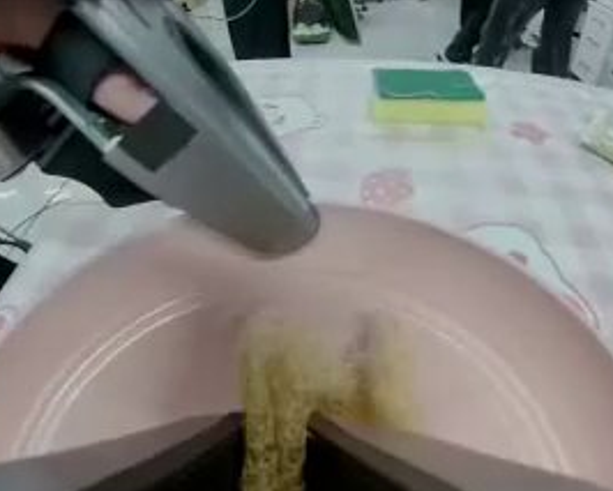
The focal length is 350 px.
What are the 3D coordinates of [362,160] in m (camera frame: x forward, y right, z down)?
(0.240, 0.040, -0.060)

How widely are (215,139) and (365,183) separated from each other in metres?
0.149

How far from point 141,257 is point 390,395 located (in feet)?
0.365

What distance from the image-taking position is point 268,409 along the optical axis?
0.312 feet

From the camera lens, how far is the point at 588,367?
0.355 feet

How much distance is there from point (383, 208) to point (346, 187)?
0.029m

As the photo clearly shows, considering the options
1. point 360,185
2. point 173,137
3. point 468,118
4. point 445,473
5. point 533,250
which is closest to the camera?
point 445,473

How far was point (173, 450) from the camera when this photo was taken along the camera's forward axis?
7.1 cm

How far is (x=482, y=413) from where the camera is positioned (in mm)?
121

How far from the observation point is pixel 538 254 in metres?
0.181

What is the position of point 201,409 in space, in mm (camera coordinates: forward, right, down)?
(132, -43, 69)

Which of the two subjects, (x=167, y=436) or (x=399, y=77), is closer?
(x=167, y=436)

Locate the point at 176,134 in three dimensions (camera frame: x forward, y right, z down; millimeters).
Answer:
(87, -35, -30)

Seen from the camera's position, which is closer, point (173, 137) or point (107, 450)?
point (107, 450)

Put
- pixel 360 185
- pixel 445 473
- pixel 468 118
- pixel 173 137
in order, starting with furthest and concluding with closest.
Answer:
1. pixel 468 118
2. pixel 360 185
3. pixel 173 137
4. pixel 445 473

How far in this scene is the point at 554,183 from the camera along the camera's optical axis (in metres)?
0.219

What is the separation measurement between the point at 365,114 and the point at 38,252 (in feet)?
0.889

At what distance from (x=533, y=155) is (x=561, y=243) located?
0.089 meters

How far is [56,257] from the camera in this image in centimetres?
18.9

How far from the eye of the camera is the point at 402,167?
0.234 meters

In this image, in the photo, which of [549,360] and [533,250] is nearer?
[549,360]

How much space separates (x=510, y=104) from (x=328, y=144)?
18.7cm

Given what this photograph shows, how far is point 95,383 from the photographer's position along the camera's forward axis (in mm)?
126
